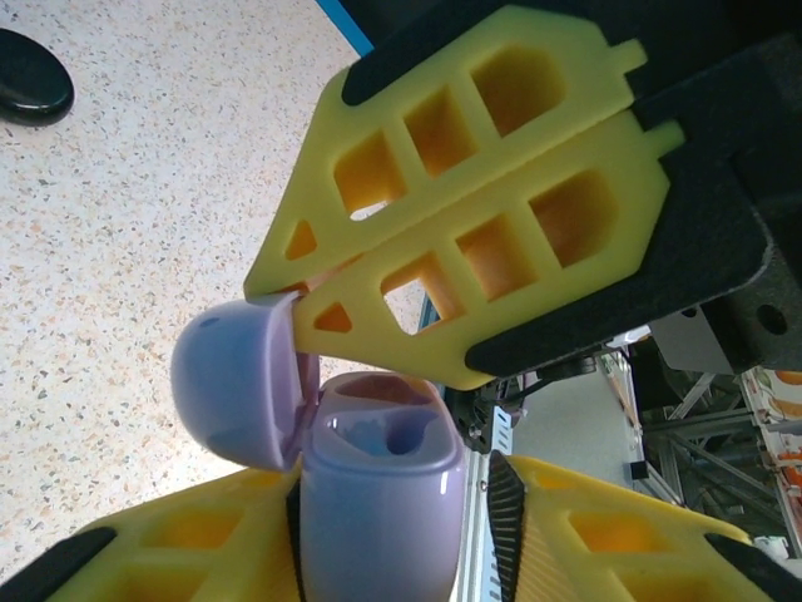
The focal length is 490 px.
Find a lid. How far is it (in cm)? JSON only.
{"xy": [243, 388], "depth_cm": 6.1}
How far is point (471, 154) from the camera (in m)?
0.07
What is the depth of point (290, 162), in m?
0.41
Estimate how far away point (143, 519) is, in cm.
6.4
